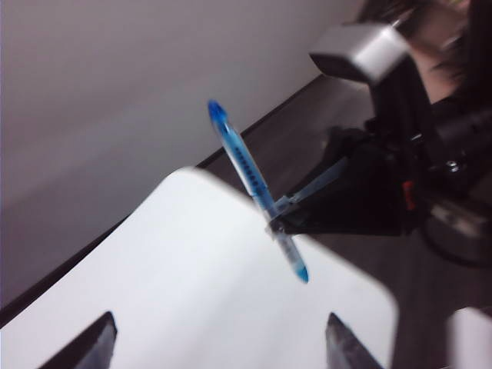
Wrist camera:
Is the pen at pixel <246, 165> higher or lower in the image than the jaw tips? higher
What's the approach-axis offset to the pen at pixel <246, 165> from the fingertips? around 4.7 inches
